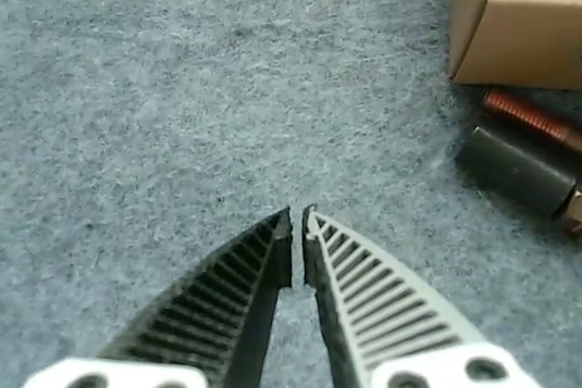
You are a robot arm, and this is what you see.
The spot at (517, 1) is 0.051 meters above the table.
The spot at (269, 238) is 0.045 meters above the table.
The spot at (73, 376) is 0.089 meters above the table.
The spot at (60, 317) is 0.000 meters above the table.
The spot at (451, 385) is 0.083 meters above the table.
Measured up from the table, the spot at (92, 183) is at 0.000 meters.
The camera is 0.165 meters above the table.
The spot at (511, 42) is 0.031 meters above the table.
